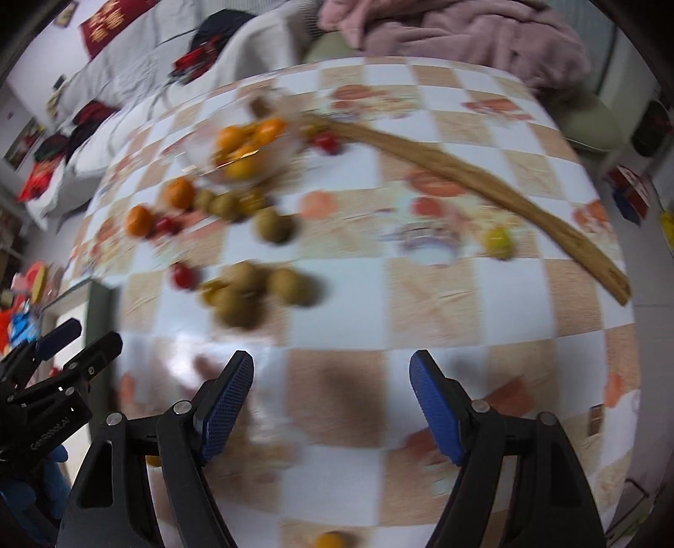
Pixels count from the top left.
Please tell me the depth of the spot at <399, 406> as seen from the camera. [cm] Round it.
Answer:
14
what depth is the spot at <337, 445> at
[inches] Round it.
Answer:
6
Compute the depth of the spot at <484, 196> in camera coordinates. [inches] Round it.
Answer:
7
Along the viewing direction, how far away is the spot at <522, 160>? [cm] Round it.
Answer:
19
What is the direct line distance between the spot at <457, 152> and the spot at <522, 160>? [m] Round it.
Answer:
0.08
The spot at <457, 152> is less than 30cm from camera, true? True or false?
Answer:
True
